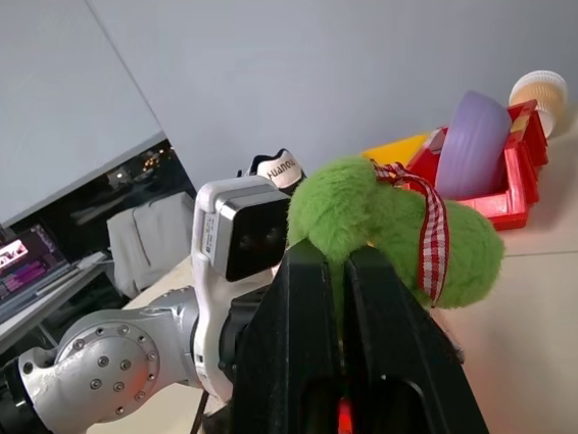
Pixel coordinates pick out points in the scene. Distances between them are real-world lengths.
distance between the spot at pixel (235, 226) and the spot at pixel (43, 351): 0.14 metres
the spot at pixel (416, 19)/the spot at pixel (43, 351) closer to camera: The spot at pixel (43, 351)
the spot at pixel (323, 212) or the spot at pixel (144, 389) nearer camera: The spot at pixel (323, 212)
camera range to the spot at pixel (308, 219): 0.10 metres
